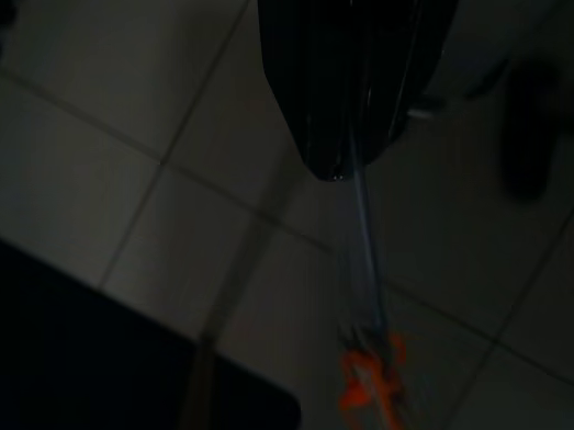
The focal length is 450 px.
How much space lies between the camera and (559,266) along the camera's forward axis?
0.685 metres

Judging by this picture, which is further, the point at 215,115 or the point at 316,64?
the point at 215,115

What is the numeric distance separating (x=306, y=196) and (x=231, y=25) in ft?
1.046

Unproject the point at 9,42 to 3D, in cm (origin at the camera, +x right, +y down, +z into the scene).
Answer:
(-47.6, -29.7, 77.5)

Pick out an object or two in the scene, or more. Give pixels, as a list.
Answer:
- blurred orange keys [372,392]

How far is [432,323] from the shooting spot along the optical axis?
692 mm

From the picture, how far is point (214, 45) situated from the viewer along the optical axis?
74.9 cm

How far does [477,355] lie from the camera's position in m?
0.684

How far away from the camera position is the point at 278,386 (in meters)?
0.707

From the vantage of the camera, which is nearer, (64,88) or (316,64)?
(316,64)

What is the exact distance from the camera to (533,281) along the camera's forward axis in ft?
2.260

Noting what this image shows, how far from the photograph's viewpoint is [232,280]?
2.344 ft

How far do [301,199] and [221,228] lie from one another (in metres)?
0.138

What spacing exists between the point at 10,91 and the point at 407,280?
733mm

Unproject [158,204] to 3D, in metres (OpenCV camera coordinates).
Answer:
(-0.207, -0.017, 0.728)

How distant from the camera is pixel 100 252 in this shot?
0.725m

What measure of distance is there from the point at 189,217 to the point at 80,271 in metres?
0.195
